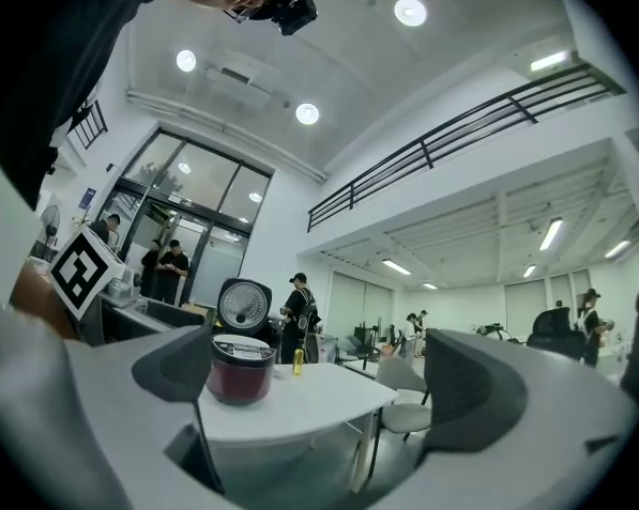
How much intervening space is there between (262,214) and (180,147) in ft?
9.504

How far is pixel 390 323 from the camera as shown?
576.0cm

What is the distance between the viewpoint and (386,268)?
466.6cm

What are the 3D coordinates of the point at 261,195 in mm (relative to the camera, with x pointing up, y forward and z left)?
(1585, 3965, 1516)

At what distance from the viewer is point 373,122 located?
9.421ft

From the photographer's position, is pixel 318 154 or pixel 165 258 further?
pixel 318 154

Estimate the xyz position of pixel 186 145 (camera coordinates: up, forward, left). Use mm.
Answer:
(2828, 2931, 3398)

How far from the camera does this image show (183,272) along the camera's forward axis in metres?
2.400

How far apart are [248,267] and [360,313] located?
3.665 meters

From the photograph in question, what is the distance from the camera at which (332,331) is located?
423.7 centimetres

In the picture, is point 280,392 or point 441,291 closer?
point 280,392

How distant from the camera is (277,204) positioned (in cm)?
391.1

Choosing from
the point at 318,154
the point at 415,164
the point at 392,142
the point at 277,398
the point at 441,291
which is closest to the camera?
the point at 277,398

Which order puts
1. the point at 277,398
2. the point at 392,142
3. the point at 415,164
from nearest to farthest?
the point at 277,398 < the point at 415,164 < the point at 392,142

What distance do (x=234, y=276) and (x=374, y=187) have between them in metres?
3.317

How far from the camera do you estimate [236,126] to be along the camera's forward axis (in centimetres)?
296.1

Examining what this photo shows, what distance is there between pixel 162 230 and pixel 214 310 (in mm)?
1980

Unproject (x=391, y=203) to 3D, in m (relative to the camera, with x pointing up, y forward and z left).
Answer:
(0.674, 1.995, -0.950)

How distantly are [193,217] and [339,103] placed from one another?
13.098 feet

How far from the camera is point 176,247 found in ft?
7.562

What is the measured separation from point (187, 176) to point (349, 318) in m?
5.778

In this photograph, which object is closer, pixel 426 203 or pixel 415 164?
pixel 426 203

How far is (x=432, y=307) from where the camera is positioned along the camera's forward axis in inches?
204.93
